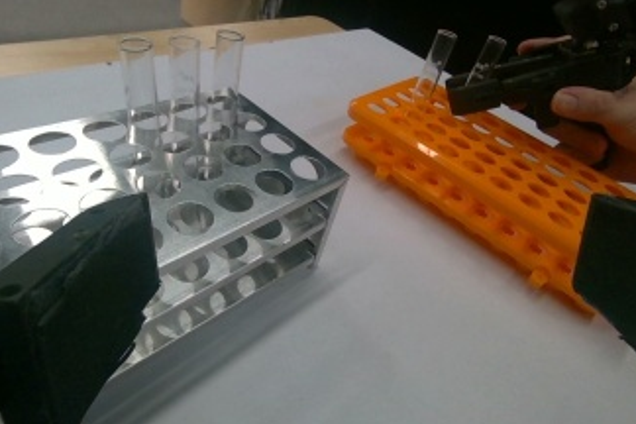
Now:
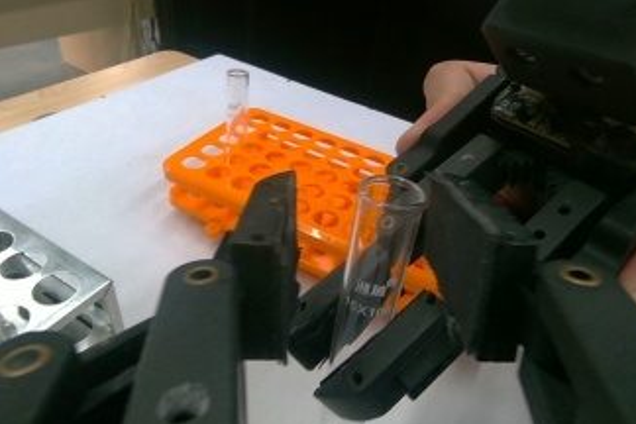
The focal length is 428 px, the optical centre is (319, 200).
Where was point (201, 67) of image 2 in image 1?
[351, 36]
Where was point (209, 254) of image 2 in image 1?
[374, 193]
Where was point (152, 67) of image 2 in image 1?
[298, 28]
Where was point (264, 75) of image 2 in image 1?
[408, 55]
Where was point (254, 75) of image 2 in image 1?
[401, 53]
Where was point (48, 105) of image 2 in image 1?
hidden
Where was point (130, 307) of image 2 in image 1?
hidden
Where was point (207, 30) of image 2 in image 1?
[327, 11]
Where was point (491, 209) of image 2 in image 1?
on the gripper
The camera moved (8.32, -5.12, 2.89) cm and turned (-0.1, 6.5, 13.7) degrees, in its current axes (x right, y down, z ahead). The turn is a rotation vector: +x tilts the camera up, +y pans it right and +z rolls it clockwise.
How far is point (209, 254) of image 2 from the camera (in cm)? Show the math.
In image 1: (374, 193)
Lens distortion: small
Corrected for the turn = (374, 193) rotated by (0.1, -6.5, -13.7) degrees = (322, 185)
Disparity in x = 322 - 209 = 113 px
Pixels from centre = 322 - 319 = 3 px
Depth = (focal length × move right - pixels from centre × move ahead) / disparity = (428 × 8.32 - 3 × 2.89) / 113 = (3560.96 - 8.67) / 113 = 3552.29 / 113 = 31.4 cm
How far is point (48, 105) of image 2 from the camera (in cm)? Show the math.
In image 1: hidden, so can't triangulate
Estimated depth ≈ 49.4 cm
